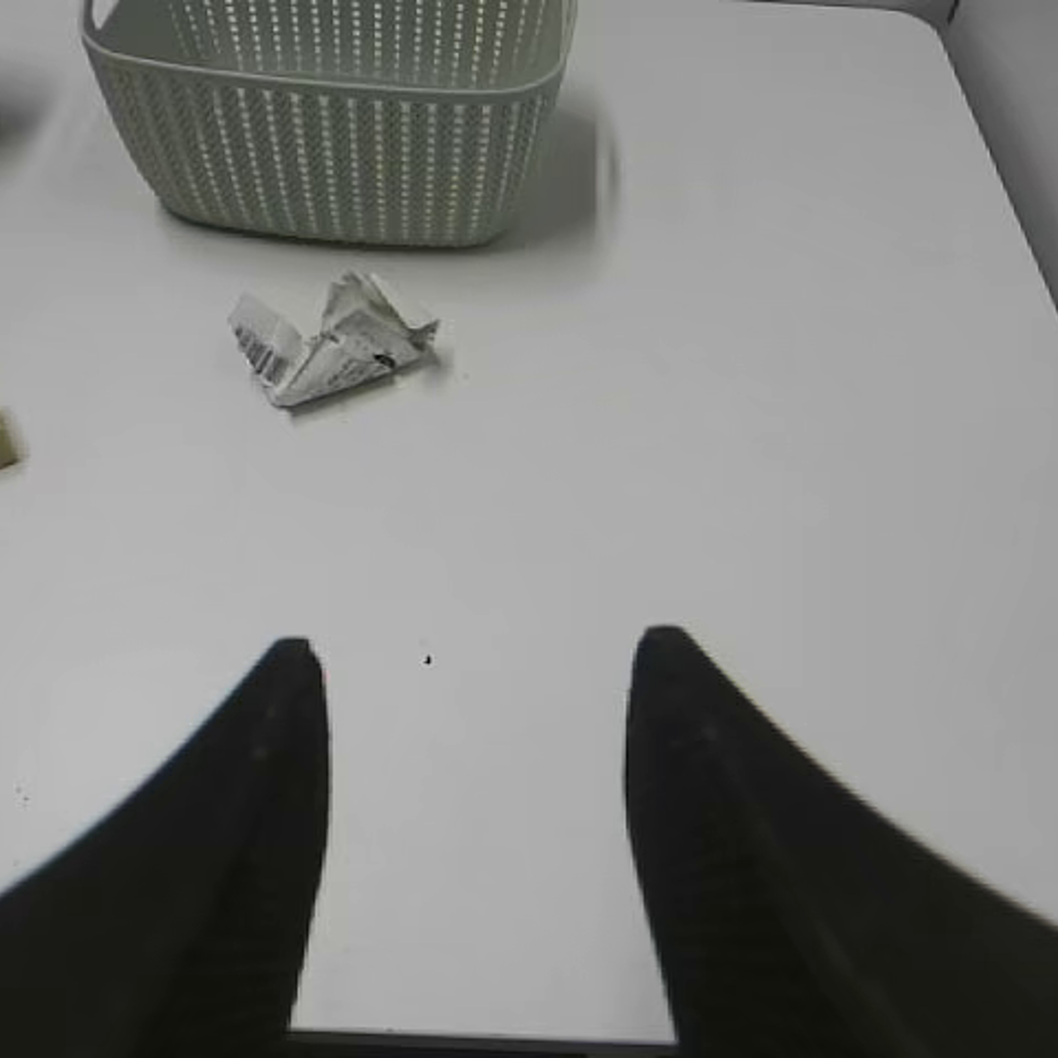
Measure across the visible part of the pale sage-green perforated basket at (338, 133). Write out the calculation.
Actual span ≈ 18.3 cm
Edges: (115, 124), (547, 124)
Apparent span = 547 - 115 = 432 px
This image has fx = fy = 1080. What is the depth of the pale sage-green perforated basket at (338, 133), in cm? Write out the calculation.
Depth = focal length × actual span / apparent span = 1080 × 18.3 / 432 = 45.8 cm
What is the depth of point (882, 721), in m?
0.370
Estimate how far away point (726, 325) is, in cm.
48.5
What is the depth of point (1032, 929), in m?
0.068
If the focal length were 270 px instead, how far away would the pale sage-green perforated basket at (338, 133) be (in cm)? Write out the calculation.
Depth = focal length × actual span / apparent span = 270 × 18.3 / 432 = 11.4 cm
